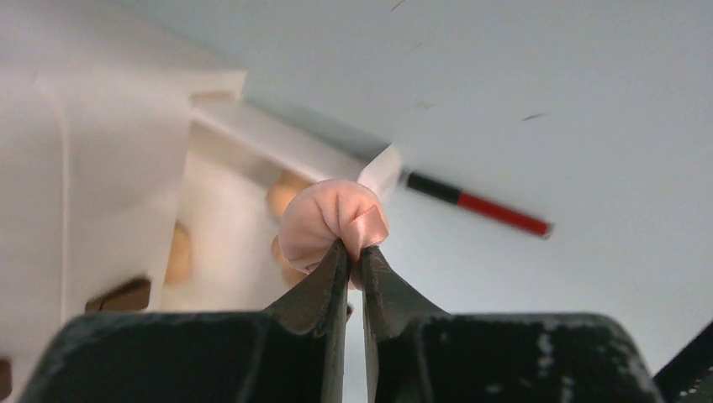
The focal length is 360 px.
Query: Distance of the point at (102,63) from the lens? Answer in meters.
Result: 0.18
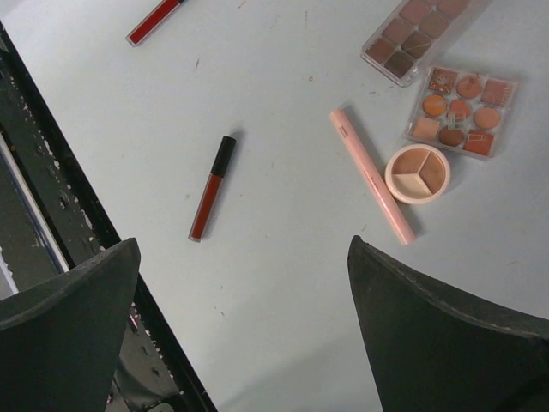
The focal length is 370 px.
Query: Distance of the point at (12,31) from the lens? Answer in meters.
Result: 0.41
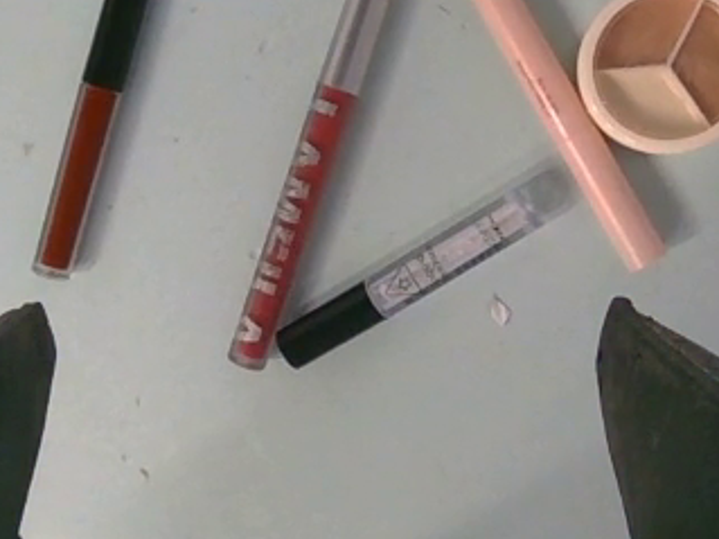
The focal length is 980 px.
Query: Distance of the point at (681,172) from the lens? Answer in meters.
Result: 0.29
